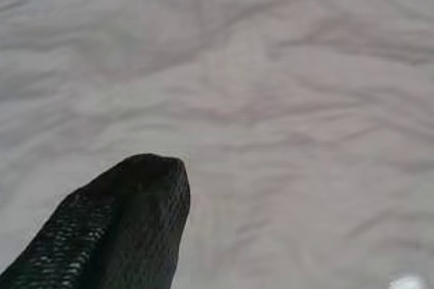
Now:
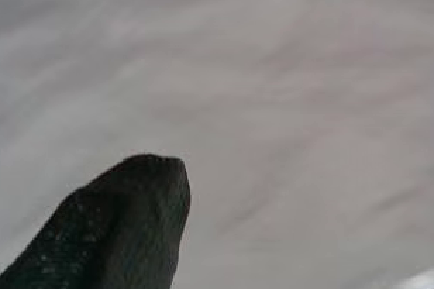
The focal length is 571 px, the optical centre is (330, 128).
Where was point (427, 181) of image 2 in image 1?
[401, 199]
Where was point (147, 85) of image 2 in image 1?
[131, 145]
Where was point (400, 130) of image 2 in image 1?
[370, 159]
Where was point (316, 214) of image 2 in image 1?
[308, 239]
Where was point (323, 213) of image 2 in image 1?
[314, 237]
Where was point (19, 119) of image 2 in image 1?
[10, 188]
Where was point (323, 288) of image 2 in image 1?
out of view
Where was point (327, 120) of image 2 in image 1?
[304, 158]
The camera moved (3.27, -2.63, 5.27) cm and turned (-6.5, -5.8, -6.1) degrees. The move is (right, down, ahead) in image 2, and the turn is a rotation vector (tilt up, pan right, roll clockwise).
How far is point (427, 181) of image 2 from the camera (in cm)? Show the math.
In image 1: (401, 199)
Lens distortion: small
Without the rotation = (401, 199) rotated by (6.5, 5.8, 6.1) degrees = (455, 145)
Disparity in y = 145 − 181 = -36 px
Pixels from centre = 145 − 128 = 17 px
Depth = (focal length × move down − pixels from centre × move ahead) / disparity = (571 × (-2.63) − 17 × 5.27) / (-36) = (-1501.73 − 89.59) / (-36) = -1591.32 / (-36) = 44.2 cm
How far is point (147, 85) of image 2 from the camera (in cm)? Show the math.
In image 1: (131, 145)
Lens distortion: small
Without the rotation = (131, 145) rotated by (6.5, 5.8, 6.1) degrees = (196, 63)
Disparity in x = 196 − 147 = 49 px
Pixels from centre = 196 − 330 = -134 px
Depth = (focal length × move right − pixels from centre × move ahead) / disparity = (571 × 3.27 − (-134) × 5.27) / 49 = (1867.17 − (-706.18)) / 49 = 2573.35 / 49 = 52.5 cm
